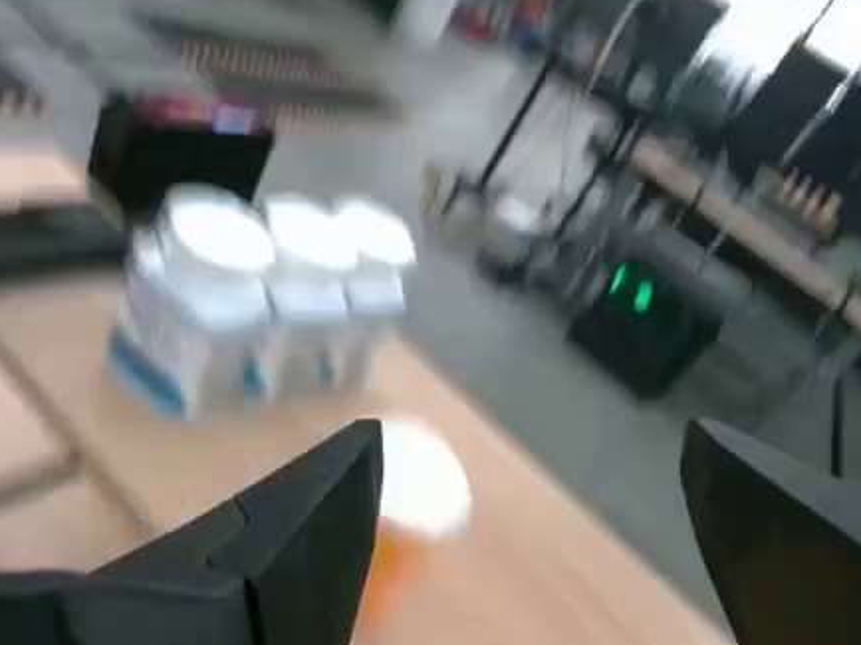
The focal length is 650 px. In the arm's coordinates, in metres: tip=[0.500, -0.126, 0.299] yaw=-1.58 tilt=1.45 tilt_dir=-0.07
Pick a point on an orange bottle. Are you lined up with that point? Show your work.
Orange bottle: at (407, 497)
Going straight down, the gripper lands: below the picture
Offset right in the picture ≈ 0.006 m
Offset up in the picture ≈ 0.080 m
Picture right, in the arm's axes = (cos(yaw), sin(yaw)) = (cos(-1.58), sin(-1.58)) = (-0.009, -1.000)
Picture up, in the arm's axes = (-sin(yaw), cos(yaw)) = (1.000, -0.009)
Move = offset right × picture right + offset up × picture up = 0.006 × (-0.009, -1.000) + 0.080 × (1.000, -0.009) = (0.080, -0.007) m
New position = tip + move = (0.500, -0.126) + (0.080, -0.007) = (0.580, -0.133) m
Length of the move = √(0.080² + (-0.007)²) = 0.080 m
Lined up (within 0.02 m)? 0.080 ≥ 0.02, so no
